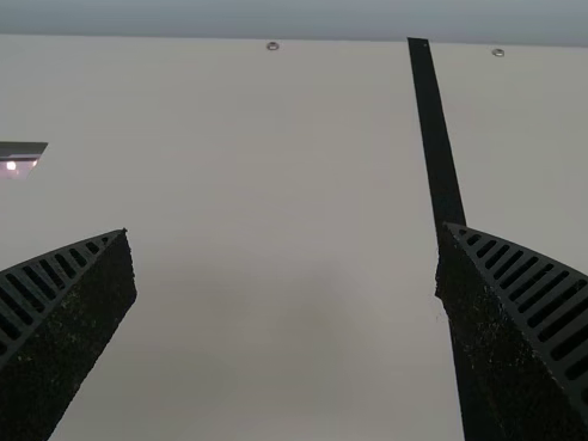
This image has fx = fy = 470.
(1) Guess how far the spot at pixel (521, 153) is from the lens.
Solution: 16.7 in
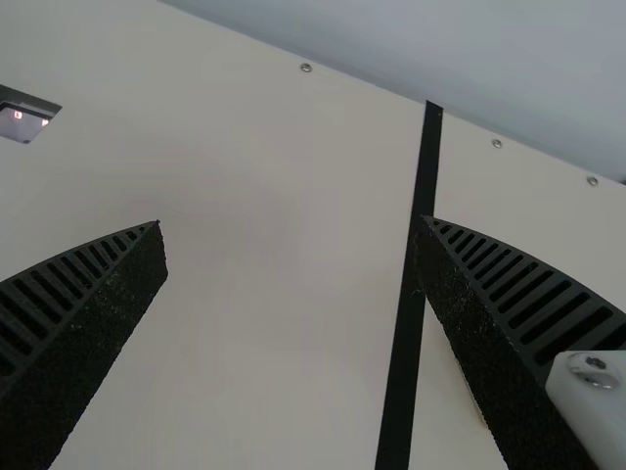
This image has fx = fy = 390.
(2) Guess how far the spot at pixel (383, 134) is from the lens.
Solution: 17.5 in
